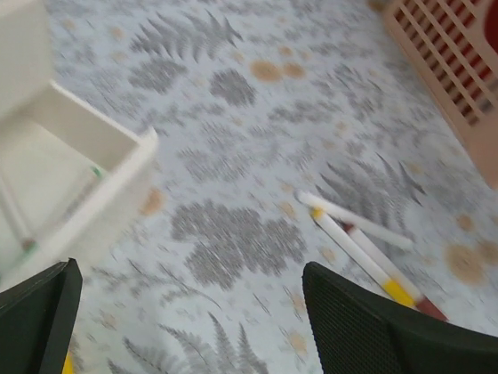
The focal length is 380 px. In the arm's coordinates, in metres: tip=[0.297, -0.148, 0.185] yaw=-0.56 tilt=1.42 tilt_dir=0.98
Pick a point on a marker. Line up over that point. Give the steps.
Marker: pixel (388, 284)
Spot straight below the gripper: (149, 355)
Gap right in the picture ≈ 0.220 m
Gap up in the picture ≈ 0.069 m
Picture right, in the arm's axes = (cos(yaw), sin(yaw)) = (cos(-0.56), sin(-0.56)) = (0.847, -0.531)
Picture up, in the arm's axes = (-sin(yaw), cos(yaw)) = (0.531, 0.847)
Move = gap right × picture right + gap up × picture up = 0.220 × (0.847, -0.531) + 0.069 × (0.531, 0.847) = (0.223, -0.058) m
Target = tip + move = (0.297, -0.148) + (0.223, -0.058) = (0.520, -0.206) m
Length of the move = √(0.223² + (-0.058)²) = 0.230 m
Lined up already (within 0.02 m)? 0.230 ≥ 0.02, so no
